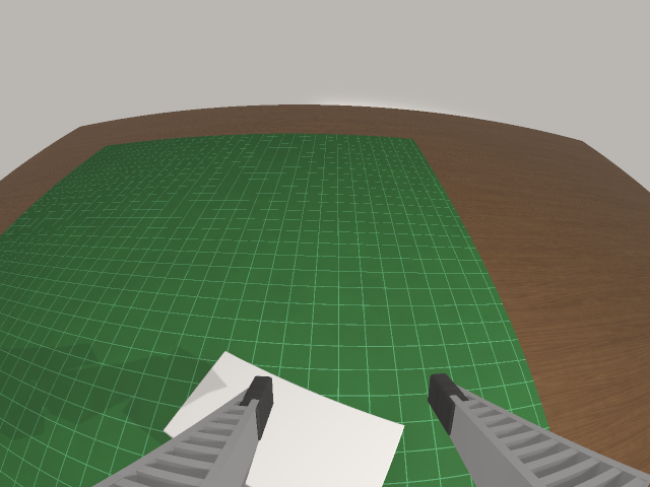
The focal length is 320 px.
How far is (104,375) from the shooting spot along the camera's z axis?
26.1 centimetres

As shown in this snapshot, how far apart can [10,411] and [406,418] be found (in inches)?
16.87

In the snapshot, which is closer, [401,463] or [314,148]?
[401,463]

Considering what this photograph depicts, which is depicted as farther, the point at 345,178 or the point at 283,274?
the point at 345,178

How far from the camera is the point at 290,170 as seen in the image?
2.078ft

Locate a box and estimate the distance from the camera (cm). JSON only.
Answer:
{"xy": [299, 432], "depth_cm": 19.5}

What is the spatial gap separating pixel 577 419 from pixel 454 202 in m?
1.615

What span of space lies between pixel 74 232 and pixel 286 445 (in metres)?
0.533

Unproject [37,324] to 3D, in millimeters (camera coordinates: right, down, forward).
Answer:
(-387, 108, 297)

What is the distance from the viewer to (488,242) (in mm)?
1759

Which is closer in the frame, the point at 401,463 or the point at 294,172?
the point at 401,463

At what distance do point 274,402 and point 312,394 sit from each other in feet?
0.094

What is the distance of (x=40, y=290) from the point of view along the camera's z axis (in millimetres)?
344

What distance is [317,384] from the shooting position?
0.914 feet

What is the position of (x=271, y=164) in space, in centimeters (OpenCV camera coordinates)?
(-11.3, -16.7, 65.8)

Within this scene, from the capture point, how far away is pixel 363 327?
33.3 centimetres

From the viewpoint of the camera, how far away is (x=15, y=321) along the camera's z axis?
293mm

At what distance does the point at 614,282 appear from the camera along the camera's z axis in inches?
57.31
